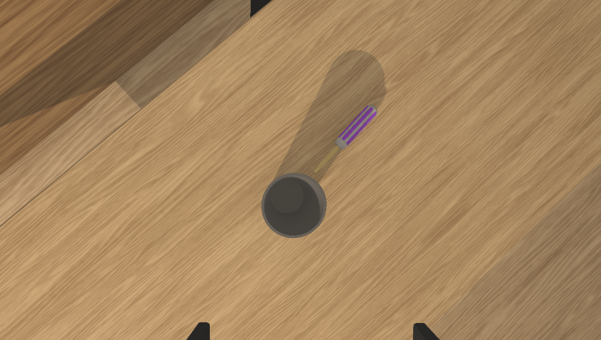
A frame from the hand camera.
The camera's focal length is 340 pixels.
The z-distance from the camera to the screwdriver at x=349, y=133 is 453 mm.
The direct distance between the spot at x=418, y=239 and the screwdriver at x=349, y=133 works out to 190 mm.
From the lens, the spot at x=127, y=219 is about 435 mm away.
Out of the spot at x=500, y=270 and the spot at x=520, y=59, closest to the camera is the spot at x=520, y=59.
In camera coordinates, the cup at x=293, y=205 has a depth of 461 mm.
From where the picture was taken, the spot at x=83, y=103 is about 1030 mm away.
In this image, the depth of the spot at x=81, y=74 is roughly 885 mm.
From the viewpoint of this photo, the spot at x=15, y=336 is 423 mm away.
